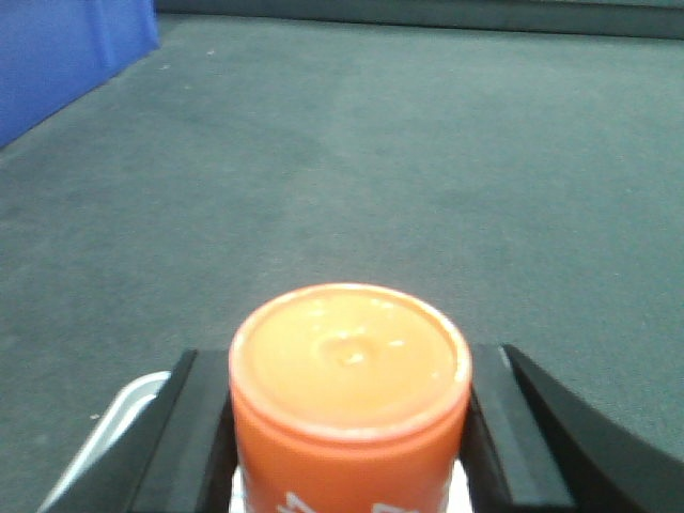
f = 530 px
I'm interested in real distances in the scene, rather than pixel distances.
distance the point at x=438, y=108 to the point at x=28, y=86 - 39.6 centimetres.
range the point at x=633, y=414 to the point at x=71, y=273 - 32.9 centimetres.
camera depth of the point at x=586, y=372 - 27.4 centimetres.
